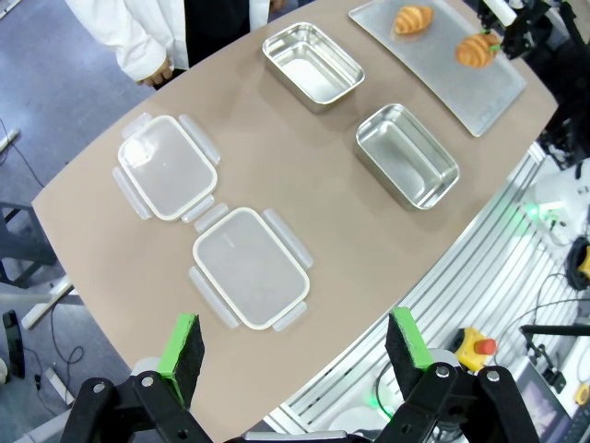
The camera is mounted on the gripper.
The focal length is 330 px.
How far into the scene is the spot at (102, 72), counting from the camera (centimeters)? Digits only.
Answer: 154.3
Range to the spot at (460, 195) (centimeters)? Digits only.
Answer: 60.6
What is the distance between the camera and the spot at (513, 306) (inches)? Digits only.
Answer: 28.2
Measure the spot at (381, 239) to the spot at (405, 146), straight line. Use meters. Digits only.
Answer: 0.189
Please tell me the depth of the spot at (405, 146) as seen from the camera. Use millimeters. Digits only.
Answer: 606
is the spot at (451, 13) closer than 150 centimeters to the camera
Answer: Yes
